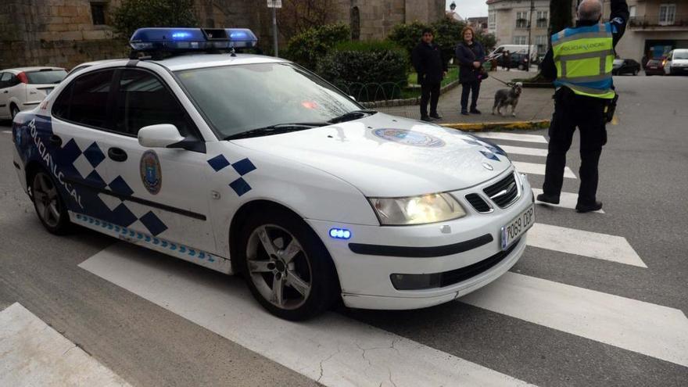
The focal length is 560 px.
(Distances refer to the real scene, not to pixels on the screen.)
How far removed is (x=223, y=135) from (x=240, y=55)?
1.39m

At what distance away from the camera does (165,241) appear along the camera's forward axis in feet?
13.4

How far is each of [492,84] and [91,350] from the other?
16.3m

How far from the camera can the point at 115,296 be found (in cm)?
397

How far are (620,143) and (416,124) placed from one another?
5926 millimetres

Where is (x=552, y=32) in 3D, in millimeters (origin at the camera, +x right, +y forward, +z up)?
(6349, 17078, 4907)

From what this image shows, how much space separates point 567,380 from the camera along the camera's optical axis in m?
2.82

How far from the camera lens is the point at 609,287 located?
387 centimetres

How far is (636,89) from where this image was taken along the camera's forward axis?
1639cm

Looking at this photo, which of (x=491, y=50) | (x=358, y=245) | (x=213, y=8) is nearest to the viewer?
(x=358, y=245)

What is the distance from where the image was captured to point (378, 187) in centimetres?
307

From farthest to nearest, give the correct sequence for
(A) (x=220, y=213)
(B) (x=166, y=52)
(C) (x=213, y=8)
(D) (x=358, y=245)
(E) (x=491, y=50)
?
(E) (x=491, y=50) > (C) (x=213, y=8) > (B) (x=166, y=52) > (A) (x=220, y=213) > (D) (x=358, y=245)

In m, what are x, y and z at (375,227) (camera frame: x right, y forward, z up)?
(0.17, 3.01, -0.18)

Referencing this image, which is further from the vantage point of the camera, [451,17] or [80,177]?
[451,17]

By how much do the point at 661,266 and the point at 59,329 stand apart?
166 inches

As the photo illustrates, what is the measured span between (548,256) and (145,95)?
3.35 metres

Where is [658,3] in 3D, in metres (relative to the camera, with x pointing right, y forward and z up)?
(32.35, 57.62, 19.53)

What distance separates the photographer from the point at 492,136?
33.0 feet

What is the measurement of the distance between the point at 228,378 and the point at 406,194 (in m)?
1.36

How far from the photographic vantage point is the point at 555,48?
17.3 feet

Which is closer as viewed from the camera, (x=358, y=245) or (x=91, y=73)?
(x=358, y=245)

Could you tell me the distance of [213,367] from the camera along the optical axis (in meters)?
3.06

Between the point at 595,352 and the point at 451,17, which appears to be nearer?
the point at 595,352
